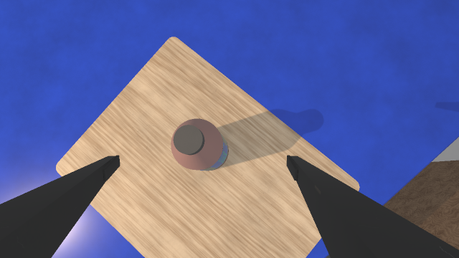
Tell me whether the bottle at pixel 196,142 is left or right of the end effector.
Left.
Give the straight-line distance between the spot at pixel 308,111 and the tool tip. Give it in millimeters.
319 millimeters.
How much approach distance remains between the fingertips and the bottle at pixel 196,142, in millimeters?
137 millimeters.
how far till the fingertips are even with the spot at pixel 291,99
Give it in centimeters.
29.5 centimeters.
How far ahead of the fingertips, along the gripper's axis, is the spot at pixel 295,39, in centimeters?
33.4 centimeters.
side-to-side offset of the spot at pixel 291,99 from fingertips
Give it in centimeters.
11.4 centimeters to the right.
